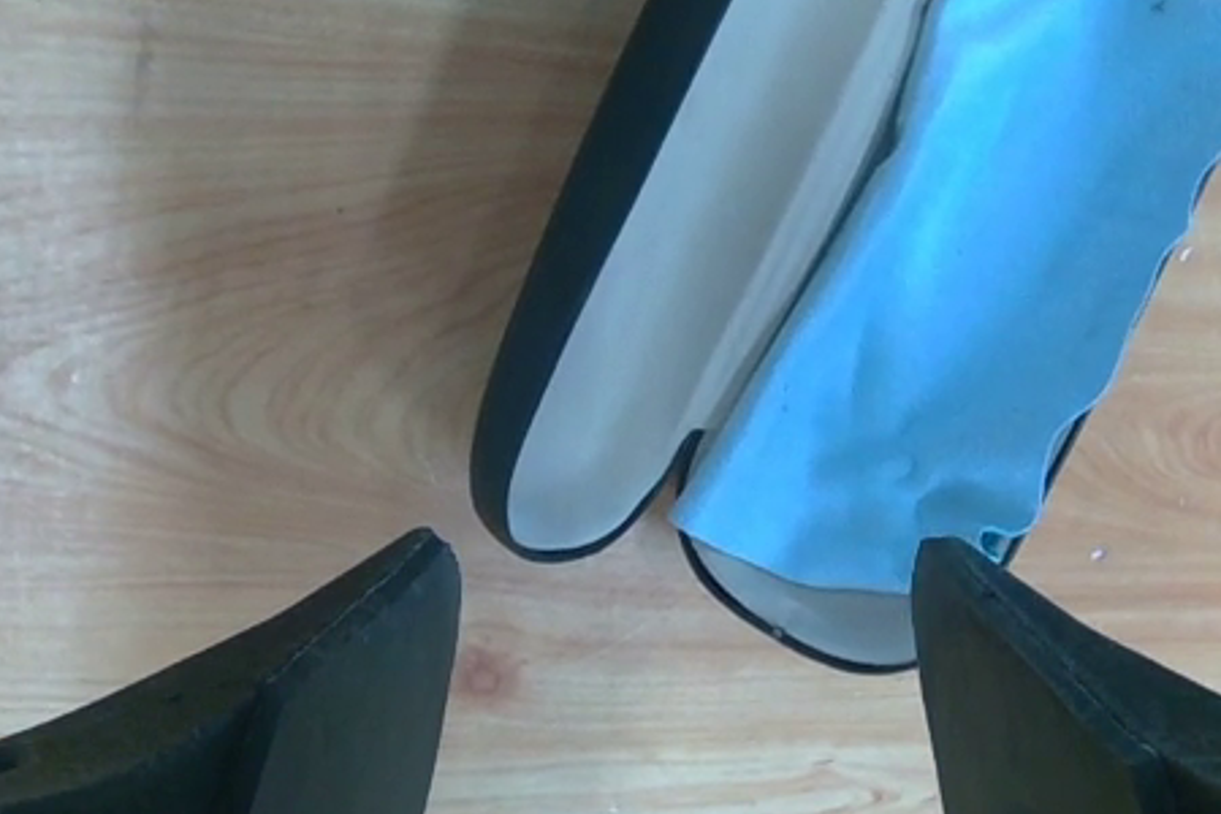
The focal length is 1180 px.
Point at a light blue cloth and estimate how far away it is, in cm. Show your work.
Position in the image: (1105, 42)
Edge pixels: (871, 178), (1140, 307)
Size in pixels = √((1140 − 871)² + (307 − 178)²) = 298 px
True size ≈ 5.2 cm
Depth = focal length × true size ÷ size in pixels = 1180 × 5.2 ÷ 298 = 20.6 cm
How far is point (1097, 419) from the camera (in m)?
0.26
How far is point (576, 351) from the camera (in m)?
0.18
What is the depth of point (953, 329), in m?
0.21
